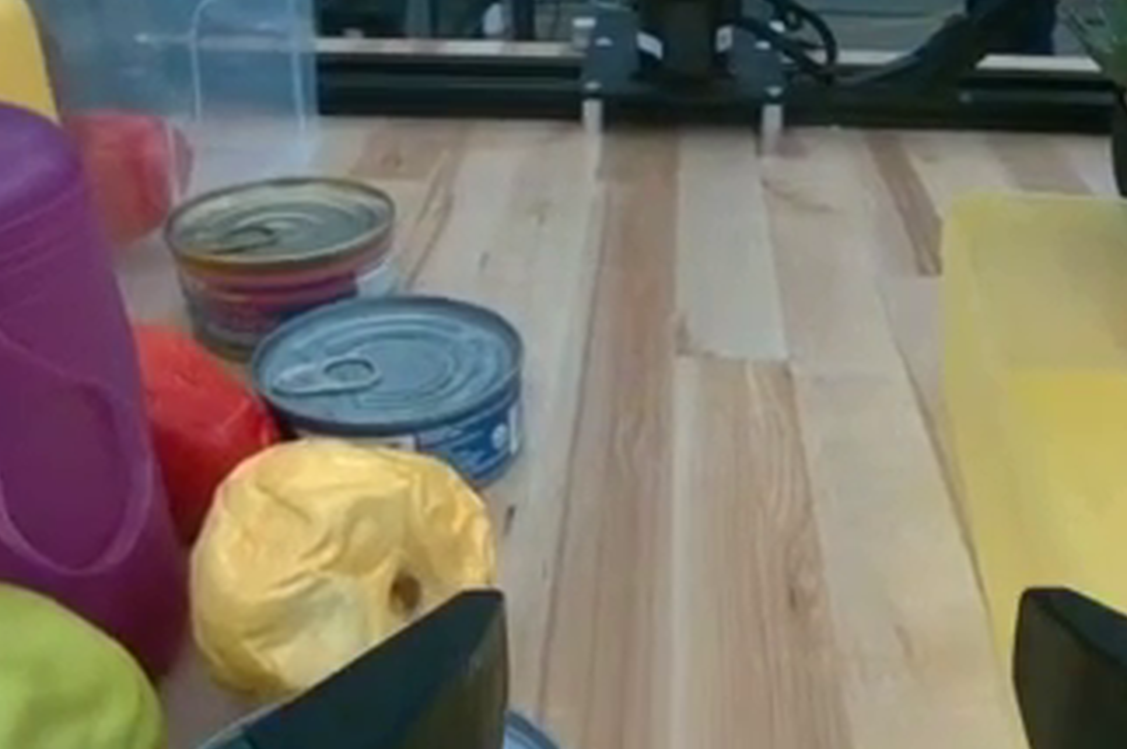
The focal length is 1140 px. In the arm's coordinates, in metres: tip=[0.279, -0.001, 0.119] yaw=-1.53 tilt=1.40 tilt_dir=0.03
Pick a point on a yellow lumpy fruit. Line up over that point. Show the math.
Yellow lumpy fruit: at (330, 558)
Spot straight below the gripper: below the image
Error right in the image ≈ -0.083 m
Error up in the image ≈ 0.108 m
Image right, in the arm's axes = (cos(yaw), sin(yaw)) = (cos(-1.53), sin(-1.53)) = (0.041, -0.999)
Image up, in the arm's axes = (-sin(yaw), cos(yaw)) = (0.999, 0.041)
Move = error right * image right + error up * image up = -0.083 * (0.041, -0.999) + 0.108 * (0.999, 0.041) = (0.104, 0.087) m
Target = tip + move = (0.279, -0.001) + (0.104, 0.087) = (0.383, 0.086) m
Length of the move = sqrt(0.104^2 + 0.087^2) = 0.136 m
Lined up to begin with (within 0.02 m)? 0.136 >= 0.02, so no
